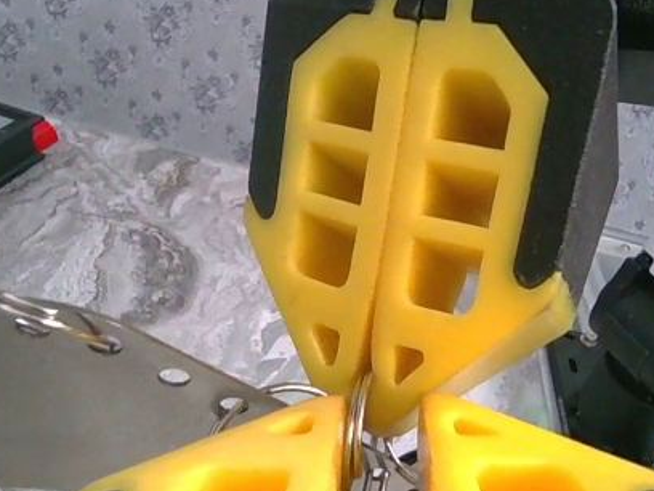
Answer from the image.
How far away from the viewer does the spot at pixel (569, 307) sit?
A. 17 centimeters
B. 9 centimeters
B.
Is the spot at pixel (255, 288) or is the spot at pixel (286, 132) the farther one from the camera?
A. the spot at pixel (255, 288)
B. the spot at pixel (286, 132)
A.
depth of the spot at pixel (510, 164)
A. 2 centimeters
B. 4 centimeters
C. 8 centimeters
C.
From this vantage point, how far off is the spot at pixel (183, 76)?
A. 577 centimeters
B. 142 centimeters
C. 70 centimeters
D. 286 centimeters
C.
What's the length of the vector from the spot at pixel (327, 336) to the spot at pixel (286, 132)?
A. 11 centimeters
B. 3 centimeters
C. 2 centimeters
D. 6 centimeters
B.
